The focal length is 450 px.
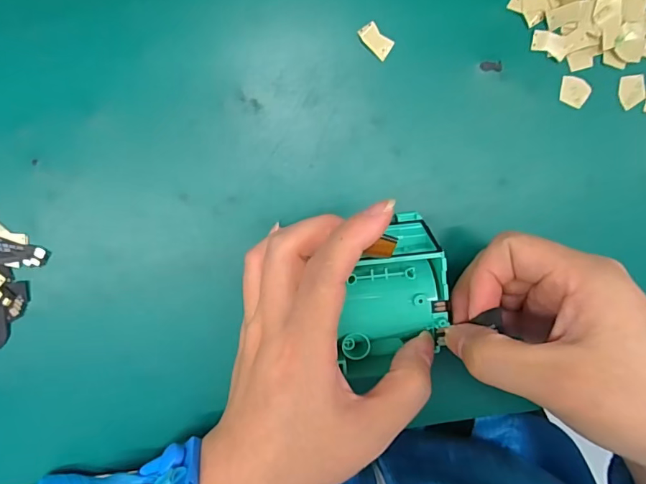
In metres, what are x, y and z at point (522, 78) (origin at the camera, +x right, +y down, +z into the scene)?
(0.109, -0.089, 0.256)

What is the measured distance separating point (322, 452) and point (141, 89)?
0.686 feet

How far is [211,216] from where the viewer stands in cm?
25.4

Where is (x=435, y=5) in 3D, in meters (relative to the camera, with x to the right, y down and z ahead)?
(0.060, -0.127, 0.249)

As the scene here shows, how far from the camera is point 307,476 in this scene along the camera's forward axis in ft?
0.660

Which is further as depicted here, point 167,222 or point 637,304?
point 167,222

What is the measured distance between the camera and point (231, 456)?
21.3cm

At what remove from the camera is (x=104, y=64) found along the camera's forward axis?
23.9cm

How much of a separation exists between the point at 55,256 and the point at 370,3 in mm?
229

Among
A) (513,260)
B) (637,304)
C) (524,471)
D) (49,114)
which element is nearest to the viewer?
(637,304)

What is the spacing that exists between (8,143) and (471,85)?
262 millimetres

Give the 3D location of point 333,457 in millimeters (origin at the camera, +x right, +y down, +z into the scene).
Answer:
(4, 97, 199)

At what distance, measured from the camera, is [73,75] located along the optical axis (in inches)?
9.38

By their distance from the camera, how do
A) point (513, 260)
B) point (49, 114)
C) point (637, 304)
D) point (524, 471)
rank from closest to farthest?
point (637, 304), point (513, 260), point (49, 114), point (524, 471)

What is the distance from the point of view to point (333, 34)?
24.7cm

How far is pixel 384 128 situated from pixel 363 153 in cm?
1.8

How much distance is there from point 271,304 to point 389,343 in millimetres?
66

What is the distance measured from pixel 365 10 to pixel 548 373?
20.1cm

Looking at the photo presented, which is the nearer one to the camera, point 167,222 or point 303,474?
point 303,474

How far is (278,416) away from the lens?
0.201m

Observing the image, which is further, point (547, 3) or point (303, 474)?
point (547, 3)

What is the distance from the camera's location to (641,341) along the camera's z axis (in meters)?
0.186

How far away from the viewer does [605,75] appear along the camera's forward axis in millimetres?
260
